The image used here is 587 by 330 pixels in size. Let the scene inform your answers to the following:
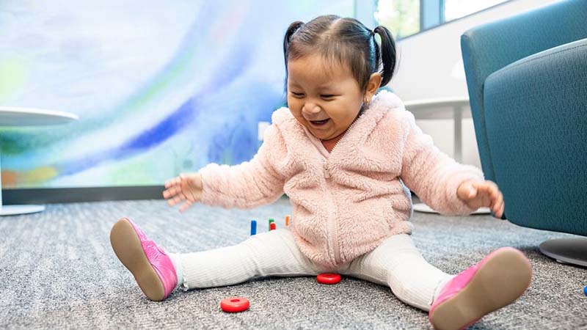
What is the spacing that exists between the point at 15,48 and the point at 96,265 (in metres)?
1.67

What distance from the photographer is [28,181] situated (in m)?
2.11

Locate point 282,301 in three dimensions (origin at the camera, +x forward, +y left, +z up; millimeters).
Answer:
(626, 15, -186)

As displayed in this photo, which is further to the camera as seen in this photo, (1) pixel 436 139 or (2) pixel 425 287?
(1) pixel 436 139

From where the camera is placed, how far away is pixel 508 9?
78.4 inches

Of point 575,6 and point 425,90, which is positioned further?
point 425,90

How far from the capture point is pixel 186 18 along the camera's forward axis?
2424mm

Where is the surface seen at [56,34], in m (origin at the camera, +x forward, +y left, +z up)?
(2.15, 1.11, 0.61)

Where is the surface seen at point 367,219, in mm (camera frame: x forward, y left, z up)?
(718, -115, -85)

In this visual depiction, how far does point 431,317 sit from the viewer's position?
500 millimetres

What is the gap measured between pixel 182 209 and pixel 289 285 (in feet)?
0.66

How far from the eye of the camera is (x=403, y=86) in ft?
8.52

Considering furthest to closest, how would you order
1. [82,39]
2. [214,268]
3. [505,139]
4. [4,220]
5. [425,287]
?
[82,39], [4,220], [505,139], [214,268], [425,287]

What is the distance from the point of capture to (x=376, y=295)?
66 cm

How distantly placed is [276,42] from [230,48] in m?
0.28

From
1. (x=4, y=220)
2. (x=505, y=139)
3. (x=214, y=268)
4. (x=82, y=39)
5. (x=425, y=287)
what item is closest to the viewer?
(x=425, y=287)

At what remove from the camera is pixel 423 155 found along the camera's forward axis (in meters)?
0.73

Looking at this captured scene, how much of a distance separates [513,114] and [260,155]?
1.61 ft

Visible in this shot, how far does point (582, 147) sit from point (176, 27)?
6.86 feet

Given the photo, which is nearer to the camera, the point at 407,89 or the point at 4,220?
the point at 4,220

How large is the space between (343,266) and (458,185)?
22 cm

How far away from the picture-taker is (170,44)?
239 cm

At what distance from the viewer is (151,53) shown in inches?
92.7
